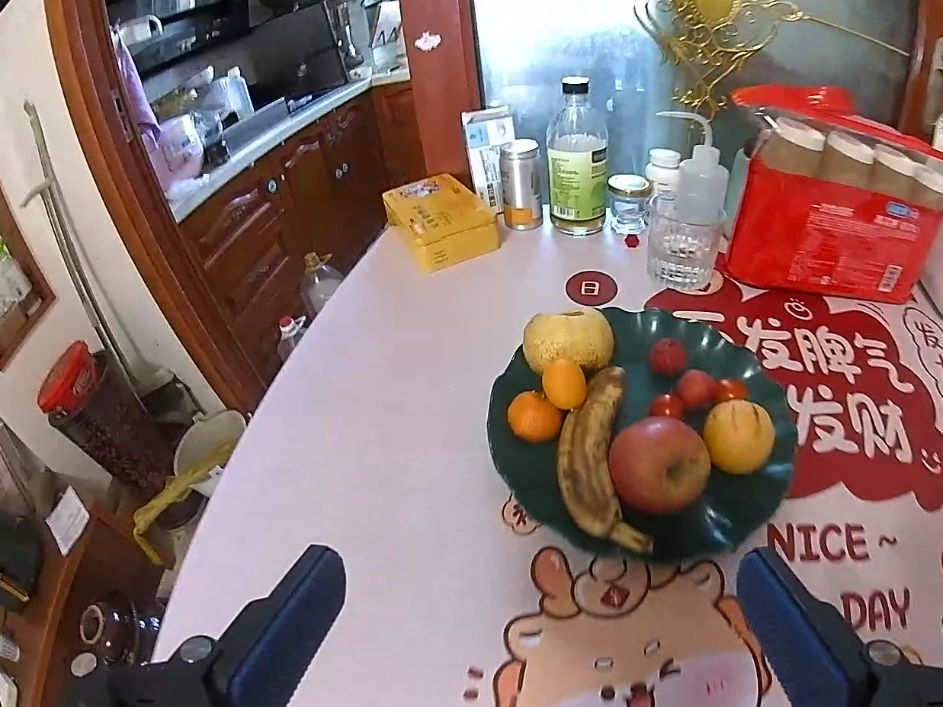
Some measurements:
Taking x as the pixel column, increasing rightward, which object would argmin over x return: the red multipack or the bottle at (578, 136)?
A. the bottle B. the red multipack
A
Turning the photo upside down by spinning it 180 degrees, on which side would the red apple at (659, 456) appear, right or left?
A. right B. left
B
If this photo were rotated 180 degrees, which side of the red multipack would the bottle at (578, 136) be on: left or right?
A. left B. right
B
Discarding the one that sits lower in the picture, which of the red apple or the red multipack is kept?
A. the red apple B. the red multipack
B
